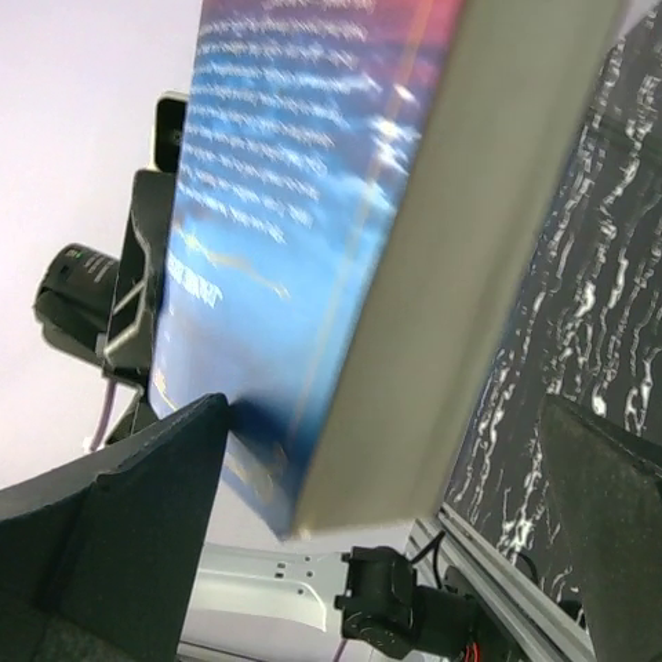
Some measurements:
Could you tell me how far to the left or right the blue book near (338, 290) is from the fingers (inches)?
left: 0.4 inches
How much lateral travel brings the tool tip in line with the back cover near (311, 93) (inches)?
left: 0.7 inches
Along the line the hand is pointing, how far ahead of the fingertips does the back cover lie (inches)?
2.0 inches
